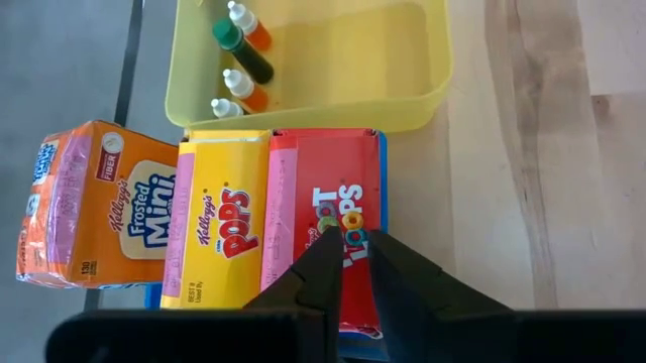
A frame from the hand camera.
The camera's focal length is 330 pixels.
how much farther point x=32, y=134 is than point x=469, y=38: 142 cm
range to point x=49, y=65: 173 cm
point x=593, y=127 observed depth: 20 cm
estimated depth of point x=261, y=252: 11 cm
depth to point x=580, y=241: 19 cm
